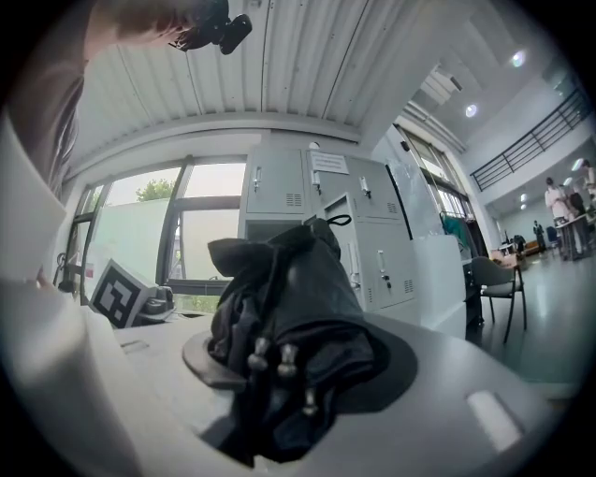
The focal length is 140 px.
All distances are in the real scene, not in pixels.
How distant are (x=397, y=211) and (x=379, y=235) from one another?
9.47 inches

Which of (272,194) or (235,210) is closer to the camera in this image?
(272,194)

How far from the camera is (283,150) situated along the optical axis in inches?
28.24

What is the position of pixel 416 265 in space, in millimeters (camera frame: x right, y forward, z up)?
(671, 654, -152)

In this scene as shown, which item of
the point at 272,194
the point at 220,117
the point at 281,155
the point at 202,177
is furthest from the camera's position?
the point at 202,177

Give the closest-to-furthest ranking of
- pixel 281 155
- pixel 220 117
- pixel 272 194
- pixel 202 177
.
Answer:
pixel 272 194, pixel 281 155, pixel 220 117, pixel 202 177

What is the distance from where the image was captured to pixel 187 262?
1.172m

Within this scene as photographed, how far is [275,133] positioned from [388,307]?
1.856 m

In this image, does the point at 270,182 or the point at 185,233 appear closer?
the point at 270,182

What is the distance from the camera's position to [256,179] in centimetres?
63.4

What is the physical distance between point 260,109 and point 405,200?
1722 mm

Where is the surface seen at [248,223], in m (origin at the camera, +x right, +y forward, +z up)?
(-0.212, 0.584, 0.066)

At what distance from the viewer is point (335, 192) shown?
0.687m

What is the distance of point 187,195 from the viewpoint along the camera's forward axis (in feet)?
4.385

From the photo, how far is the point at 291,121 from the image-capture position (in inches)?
51.33

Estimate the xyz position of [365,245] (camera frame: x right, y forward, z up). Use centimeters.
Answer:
(31.7, 62.8, -3.3)

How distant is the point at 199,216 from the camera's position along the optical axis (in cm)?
129.1

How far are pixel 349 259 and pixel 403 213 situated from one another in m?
0.673

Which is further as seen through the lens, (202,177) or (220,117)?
(202,177)

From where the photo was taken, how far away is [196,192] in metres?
1.367

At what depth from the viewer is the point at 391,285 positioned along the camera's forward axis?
0.591m

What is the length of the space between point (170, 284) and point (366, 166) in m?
1.840

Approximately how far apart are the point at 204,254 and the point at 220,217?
0.404m
